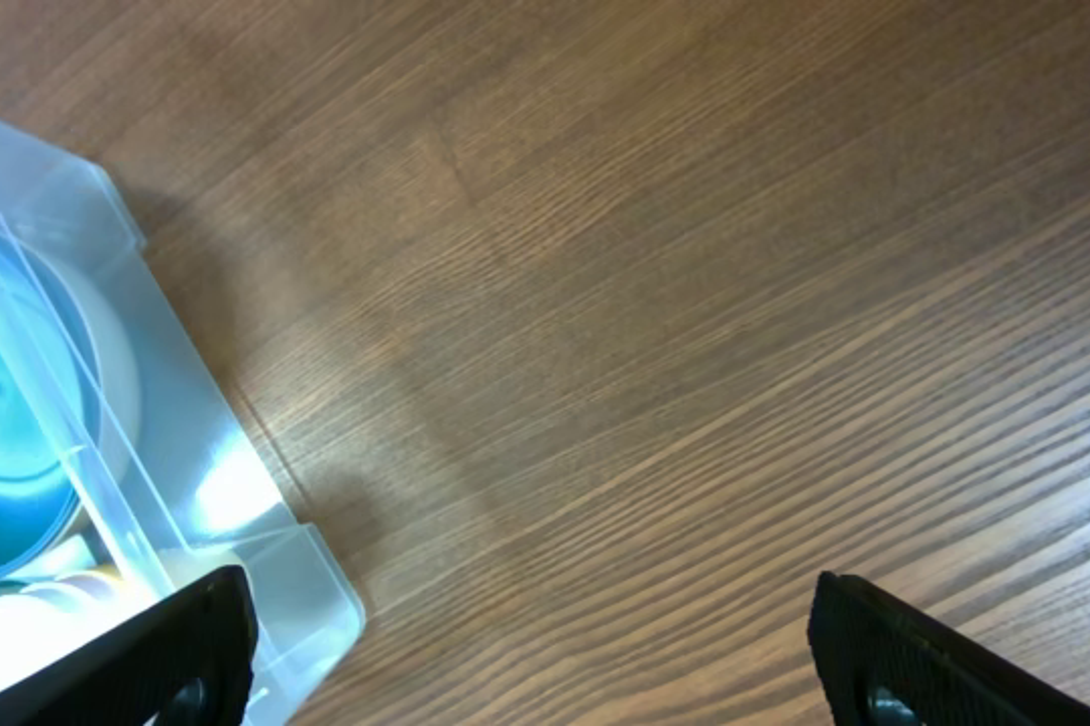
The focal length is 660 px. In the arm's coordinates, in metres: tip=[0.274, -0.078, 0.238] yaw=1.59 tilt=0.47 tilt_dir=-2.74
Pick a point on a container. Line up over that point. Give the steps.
Container: at (180, 511)
Spot straight below the gripper: (641, 429)
Gap right in the picture ≈ -0.201 m
Gap up in the picture ≈ -0.032 m
Picture right, in the arm's axes = (cos(yaw), sin(yaw)) = (cos(1.59), sin(1.59)) = (-0.019, 1.000)
Picture up, in the arm's axes = (-sin(yaw), cos(yaw)) = (-1.000, -0.019)
Move = gap right * picture right + gap up * picture up = -0.201 * (-0.019, 1.000) + (-0.032) * (-1.000, -0.019) = (0.036, -0.200) m
Target = tip + move = (0.274, -0.078) + (0.036, -0.200) = (0.310, -0.278) m
Length of the move = sqrt(0.036^2 + (-0.200)^2) = 0.203 m
Lined up already (within 0.02 m)? 0.203 >= 0.02, so no
